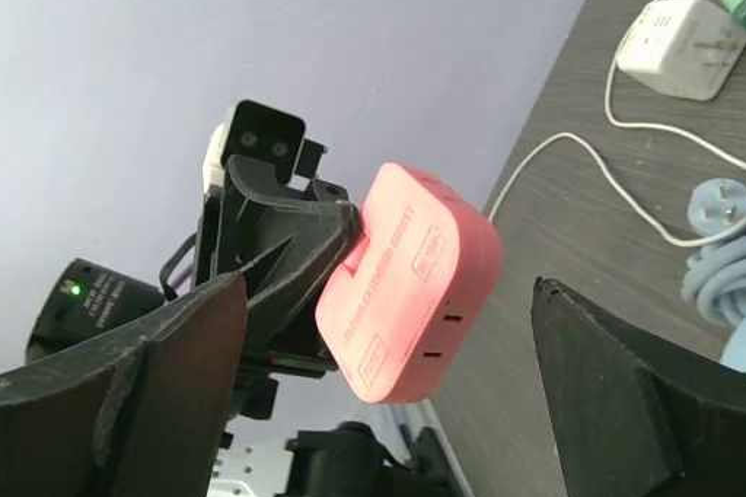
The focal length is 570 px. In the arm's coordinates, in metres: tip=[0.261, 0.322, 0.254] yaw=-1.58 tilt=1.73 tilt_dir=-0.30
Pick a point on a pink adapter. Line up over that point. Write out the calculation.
Pink adapter: pixel (398, 308)
Spot straight below the gripper: (425, 310)
Error right in the image ≈ -0.008 m
Error up in the image ≈ 0.008 m
Image right, in the arm's axes = (cos(yaw), sin(yaw)) = (cos(-1.58), sin(-1.58)) = (-0.009, -1.000)
Image up, in the arm's axes = (-sin(yaw), cos(yaw)) = (1.000, -0.009)
Move = error right × image right + error up × image up = -0.008 × (-0.009, -1.000) + 0.008 × (1.000, -0.009) = (0.008, 0.008) m
Target = tip + move = (0.261, 0.322) + (0.008, 0.008) = (0.269, 0.330) m
Distance to move = √(0.008² + 0.008²) = 0.011 m
Already lined up (within 0.02 m)? 0.011 < 0.02, so yes
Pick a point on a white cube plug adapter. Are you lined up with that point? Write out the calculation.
White cube plug adapter: pixel (682, 45)
Spot straight below the gripper: (425, 310)
Error right in the image ≈ 0.092 m
Error up in the image ≈ 0.278 m
Image right, in the arm's axes = (cos(yaw), sin(yaw)) = (cos(-1.58), sin(-1.58)) = (-0.009, -1.000)
Image up, in the arm's axes = (-sin(yaw), cos(yaw)) = (1.000, -0.009)
Move = error right × image right + error up × image up = 0.092 × (-0.009, -1.000) + 0.278 × (1.000, -0.009) = (0.277, -0.095) m
Target = tip + move = (0.261, 0.322) + (0.277, -0.095) = (0.538, 0.227) m
Distance to move = √(0.277² + (-0.095)²) = 0.293 m
Lined up (within 0.02 m)? 0.293 ≥ 0.02, so no
